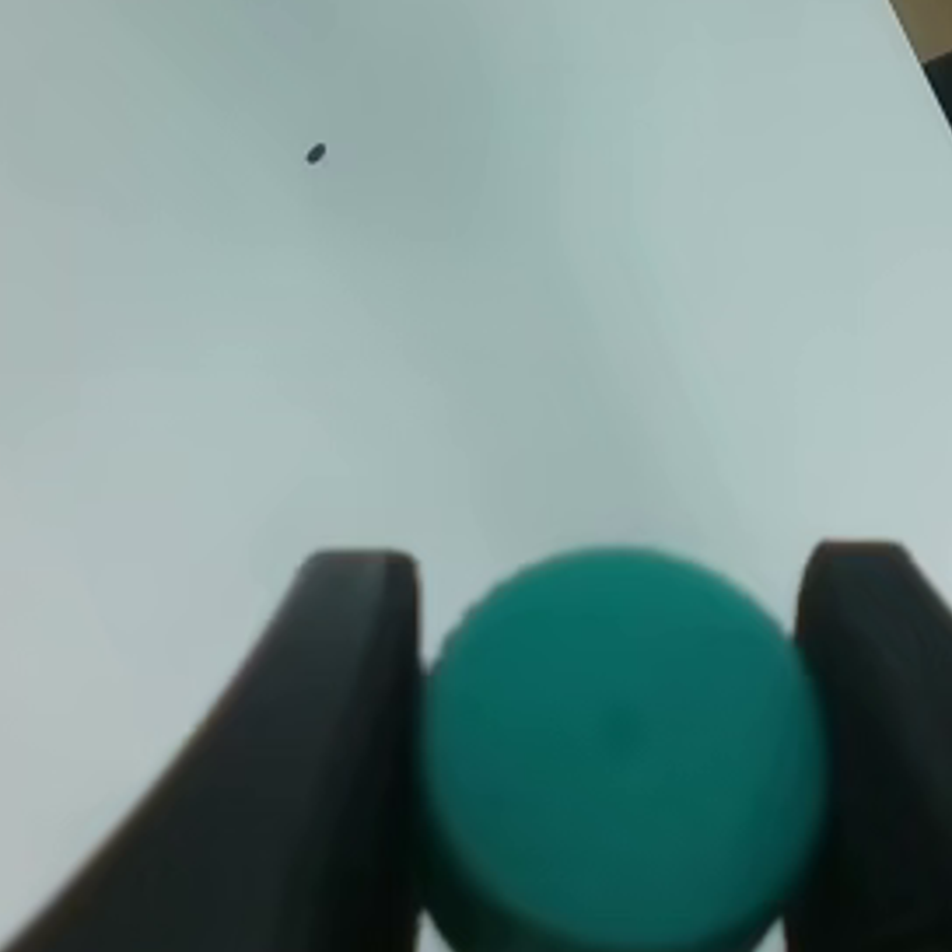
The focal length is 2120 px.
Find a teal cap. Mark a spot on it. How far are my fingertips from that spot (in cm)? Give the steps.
Where the fingertips would meet: pixel (602, 701), depth ≈ 12.4 cm
Teal cap: pixel (621, 750), depth ≈ 10.3 cm
Ahead = object depth − fingertip depth = 10.3 − 12.4 = -2.1 cm
Right of the fingertips ≈ 0.0 cm
Down from the fingertips ≈ -0.3 cm
Total distance = √(ahead² + right² + down²) = √((-2.1)² + 0.0² + (-0.3)²) = 2.1 cm
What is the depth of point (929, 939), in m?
0.087
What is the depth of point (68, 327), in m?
0.385
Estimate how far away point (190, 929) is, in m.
0.083
